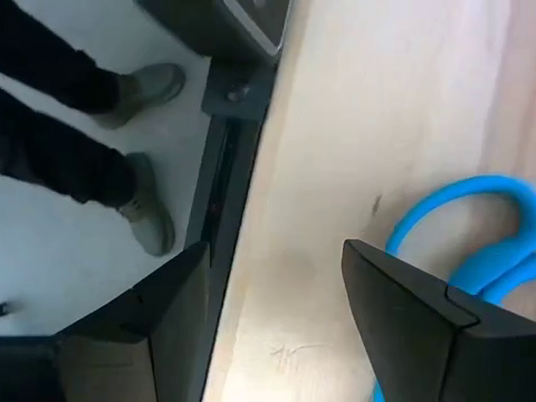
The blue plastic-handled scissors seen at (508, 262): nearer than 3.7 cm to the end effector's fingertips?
No.
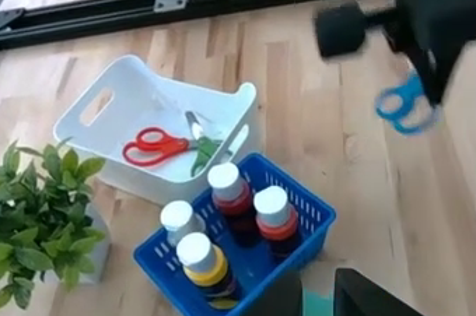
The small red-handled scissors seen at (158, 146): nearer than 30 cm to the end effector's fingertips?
No.
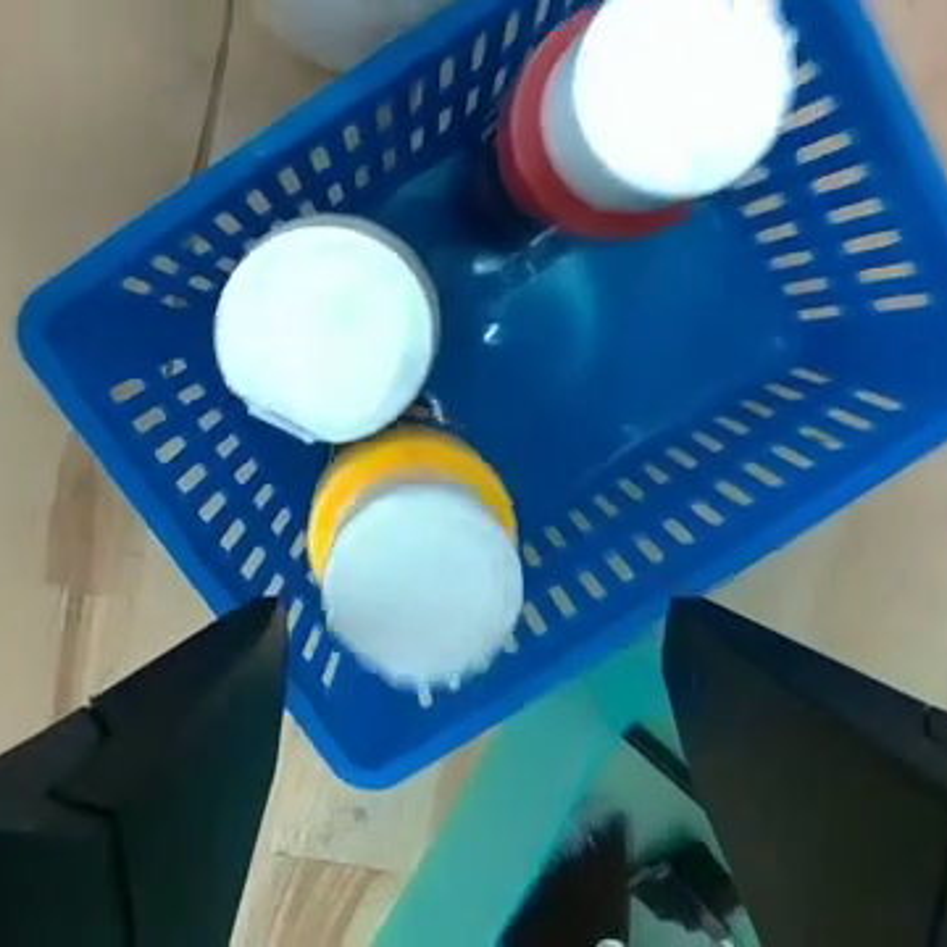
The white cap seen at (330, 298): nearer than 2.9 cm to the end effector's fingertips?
No.
